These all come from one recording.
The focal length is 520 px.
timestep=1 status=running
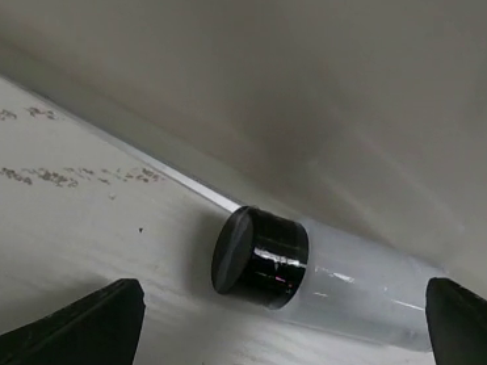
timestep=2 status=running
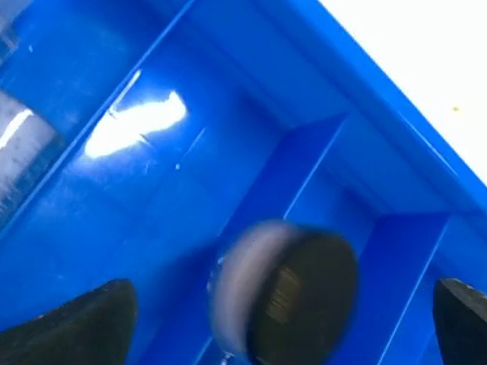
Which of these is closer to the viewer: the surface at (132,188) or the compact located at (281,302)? The compact located at (281,302).
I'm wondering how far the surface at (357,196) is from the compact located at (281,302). Approx. 12.4cm.
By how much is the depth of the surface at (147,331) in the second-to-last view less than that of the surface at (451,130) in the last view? 19.0cm.
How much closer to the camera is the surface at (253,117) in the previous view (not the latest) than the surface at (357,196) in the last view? 11.5cm.
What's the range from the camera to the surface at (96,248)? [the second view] Approx. 23.6cm.
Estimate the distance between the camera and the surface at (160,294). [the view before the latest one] Approx. 16.1cm.
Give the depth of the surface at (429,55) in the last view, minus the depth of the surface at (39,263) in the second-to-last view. 19.4cm.
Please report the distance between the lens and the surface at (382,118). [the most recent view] Approx. 22.0cm.
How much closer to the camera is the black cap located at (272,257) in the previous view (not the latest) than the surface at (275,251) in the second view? 3.5cm.
